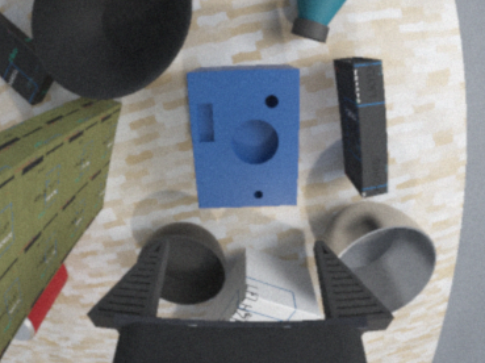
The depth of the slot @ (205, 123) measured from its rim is 0.6 cm.
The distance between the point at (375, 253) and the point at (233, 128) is 23.6 cm.
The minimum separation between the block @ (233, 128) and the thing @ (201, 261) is 4.5 cm.
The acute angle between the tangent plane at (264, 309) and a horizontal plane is 1 degree.
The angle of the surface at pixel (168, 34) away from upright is 36 degrees.
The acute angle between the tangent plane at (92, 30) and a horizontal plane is 51 degrees.
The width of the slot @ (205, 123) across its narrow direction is 1.2 cm.
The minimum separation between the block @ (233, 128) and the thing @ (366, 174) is 4.1 cm.
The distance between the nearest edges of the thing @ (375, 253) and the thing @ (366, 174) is 2.1 cm.
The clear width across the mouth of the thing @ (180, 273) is 9.2 cm.
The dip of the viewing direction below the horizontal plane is 66 degrees.
